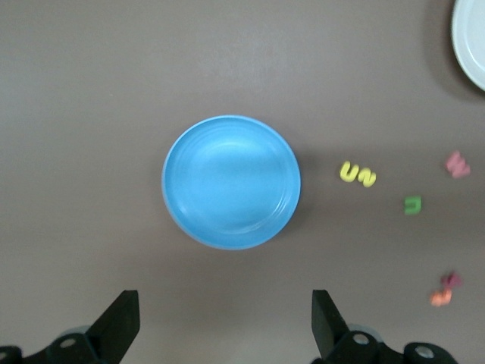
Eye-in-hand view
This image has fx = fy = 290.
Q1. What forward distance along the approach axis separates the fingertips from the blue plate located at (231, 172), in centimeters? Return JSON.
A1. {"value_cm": 27.4}

